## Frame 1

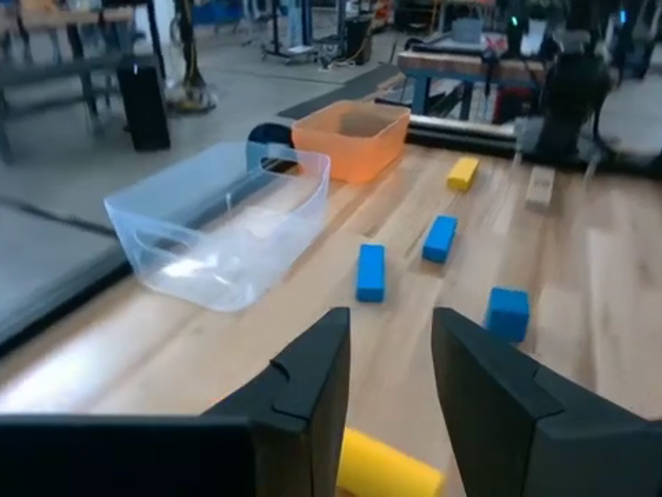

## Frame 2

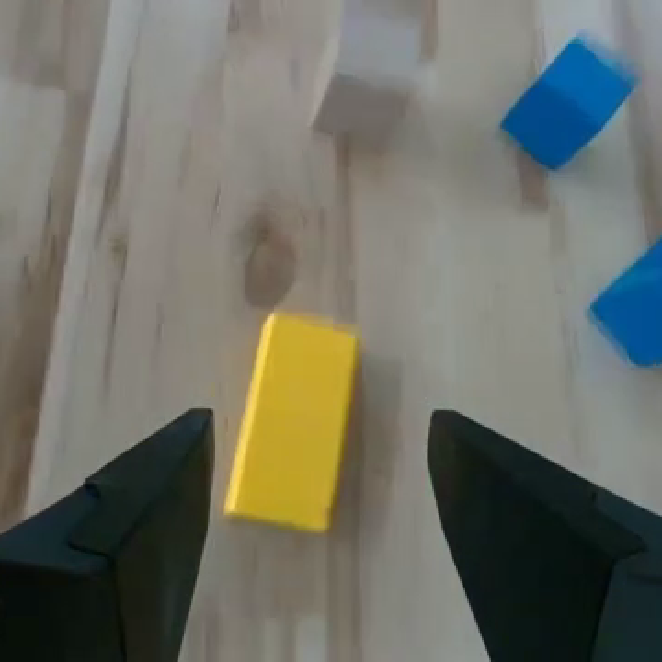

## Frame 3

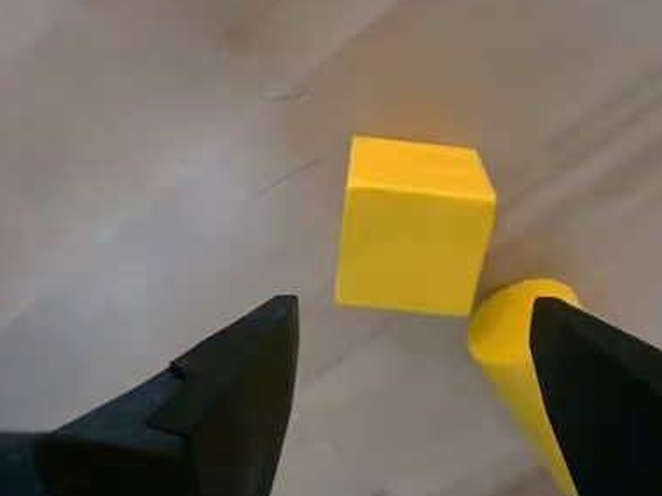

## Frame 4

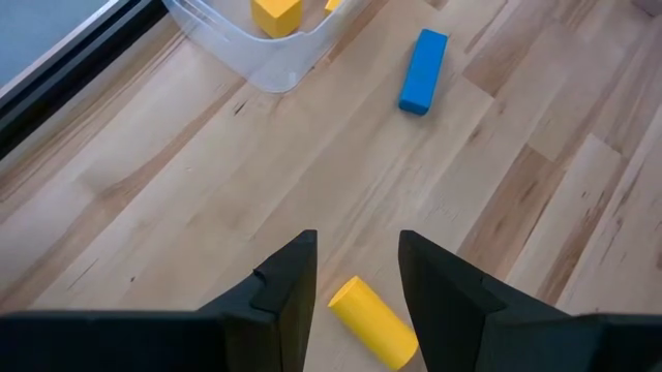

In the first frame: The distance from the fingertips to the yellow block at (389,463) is 0.160 m.
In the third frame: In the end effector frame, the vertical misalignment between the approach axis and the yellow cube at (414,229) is 0.015 m up.
